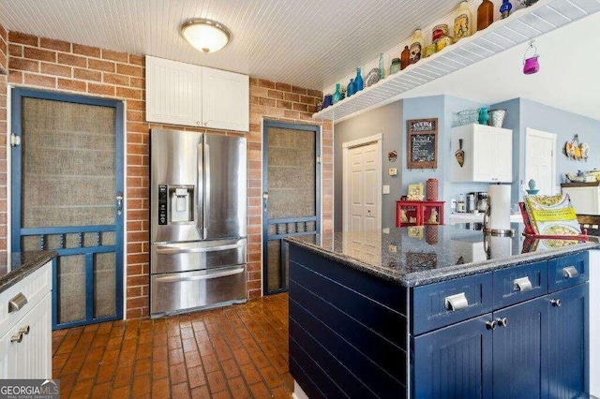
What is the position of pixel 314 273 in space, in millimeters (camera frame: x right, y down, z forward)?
(73, 375, 1482)

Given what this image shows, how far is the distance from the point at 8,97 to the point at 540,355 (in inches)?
152

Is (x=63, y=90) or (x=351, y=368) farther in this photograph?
(x=63, y=90)

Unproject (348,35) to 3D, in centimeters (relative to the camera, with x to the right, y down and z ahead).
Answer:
(39, -133, 238)

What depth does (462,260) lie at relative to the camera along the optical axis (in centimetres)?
111

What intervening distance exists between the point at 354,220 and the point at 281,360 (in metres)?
3.28

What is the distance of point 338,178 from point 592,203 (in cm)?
406

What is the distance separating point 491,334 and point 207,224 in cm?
238

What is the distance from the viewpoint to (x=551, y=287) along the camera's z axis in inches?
52.7

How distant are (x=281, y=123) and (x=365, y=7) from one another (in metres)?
1.62

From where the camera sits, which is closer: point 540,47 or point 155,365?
point 155,365

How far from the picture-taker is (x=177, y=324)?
262 centimetres

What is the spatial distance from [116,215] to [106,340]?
1051 millimetres

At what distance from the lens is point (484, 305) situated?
1.10 m

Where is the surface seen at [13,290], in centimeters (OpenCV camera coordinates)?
(-102, 32, 104)

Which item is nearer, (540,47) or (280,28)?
(280,28)

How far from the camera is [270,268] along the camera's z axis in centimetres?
342

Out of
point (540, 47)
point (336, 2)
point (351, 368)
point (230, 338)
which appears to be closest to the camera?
point (351, 368)

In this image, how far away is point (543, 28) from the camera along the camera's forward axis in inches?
67.1

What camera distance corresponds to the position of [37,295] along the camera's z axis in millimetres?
1272

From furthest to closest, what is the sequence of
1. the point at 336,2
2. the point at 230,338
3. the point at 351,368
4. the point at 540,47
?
the point at 540,47 > the point at 230,338 > the point at 336,2 > the point at 351,368

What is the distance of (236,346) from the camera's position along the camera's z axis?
2.24 metres

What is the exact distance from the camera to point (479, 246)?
54.2 inches
